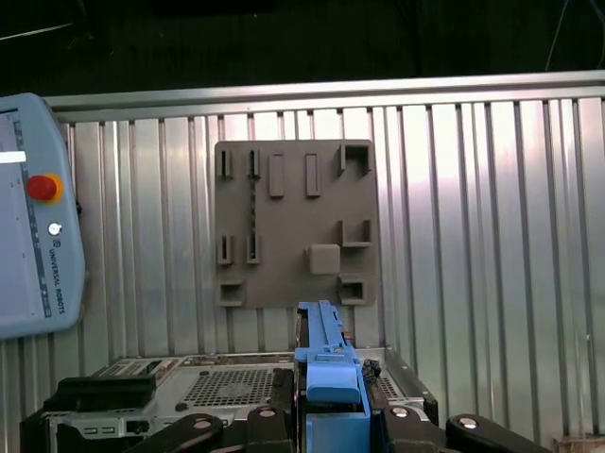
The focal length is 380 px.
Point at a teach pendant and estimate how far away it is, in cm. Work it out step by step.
Location: (28, 217)
Opposite edges: (42, 99), (42, 333)
Size in the image = 333 - 99 = 234 px
Physical size ≈ 28.7 cm
Distance = focal length × physical size / size in the image = 380 × 28.7 / 234 = 46.6 cm
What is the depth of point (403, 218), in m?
0.49
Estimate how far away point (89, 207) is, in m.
0.49
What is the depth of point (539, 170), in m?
0.50
